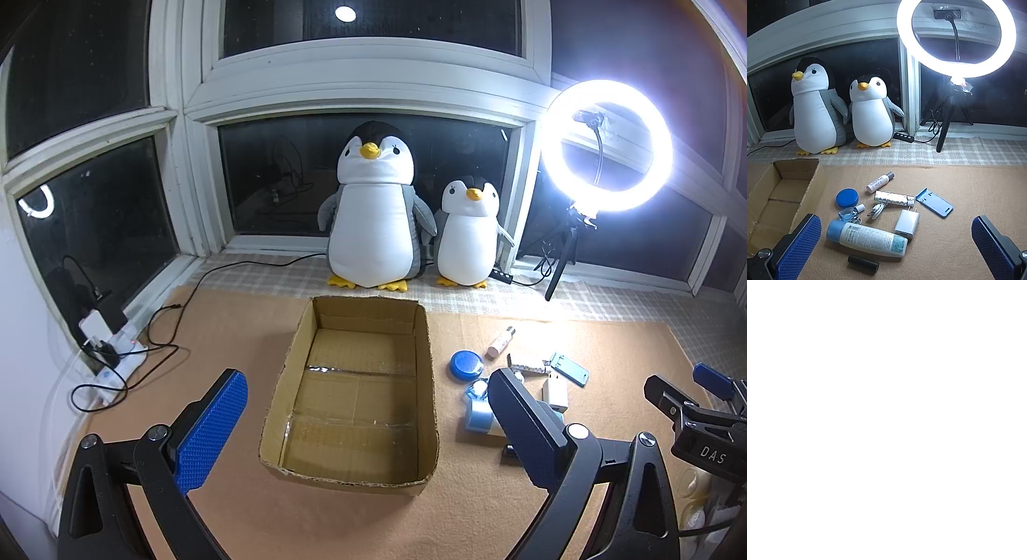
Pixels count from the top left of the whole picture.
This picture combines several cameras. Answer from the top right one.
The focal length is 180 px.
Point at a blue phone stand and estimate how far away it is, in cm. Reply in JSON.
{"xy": [934, 202], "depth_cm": 36.1}
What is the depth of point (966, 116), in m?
0.58
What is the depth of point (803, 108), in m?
0.45
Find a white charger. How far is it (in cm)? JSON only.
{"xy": [907, 223], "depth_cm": 30.7}
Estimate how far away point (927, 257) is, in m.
0.27
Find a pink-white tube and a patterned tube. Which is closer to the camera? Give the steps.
Pink-white tube: at (880, 182), depth: about 39.8 cm
Patterned tube: at (894, 197), depth: about 36.1 cm
Comparison: 36.1 < 39.8
Answer: patterned tube
